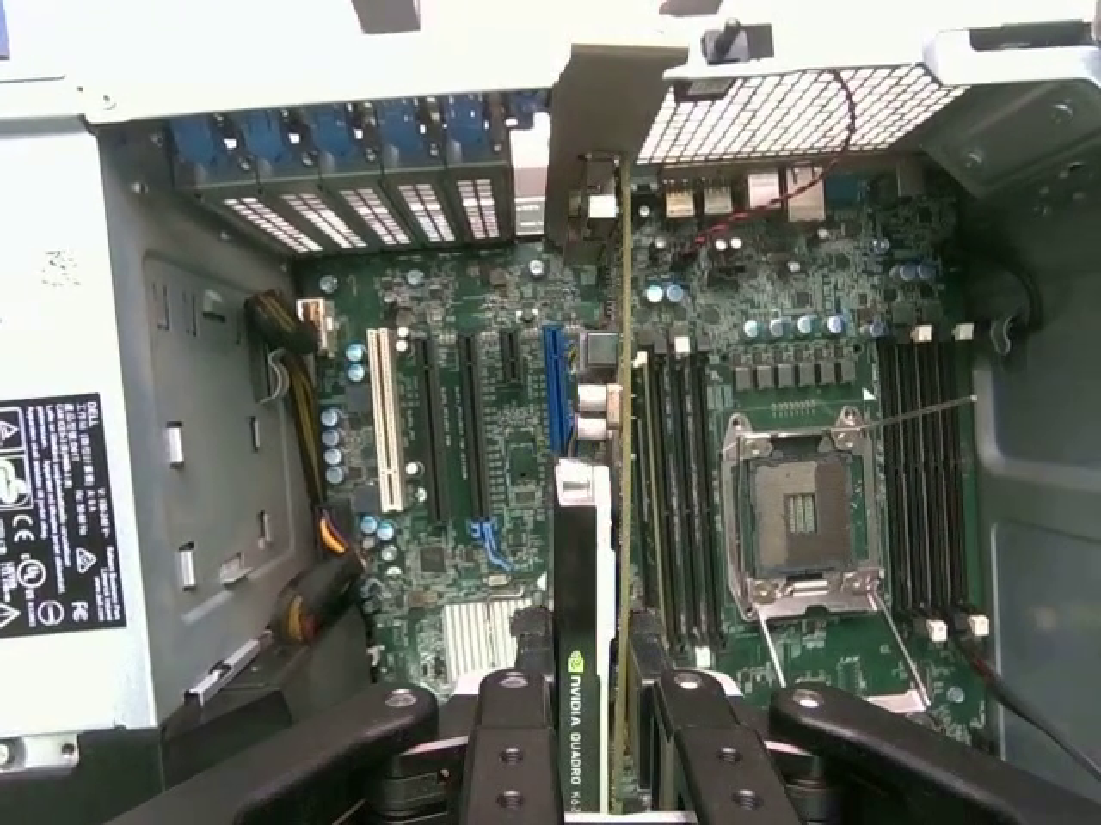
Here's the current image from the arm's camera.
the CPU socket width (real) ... 7.8 cm
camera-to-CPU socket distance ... 33.4 cm
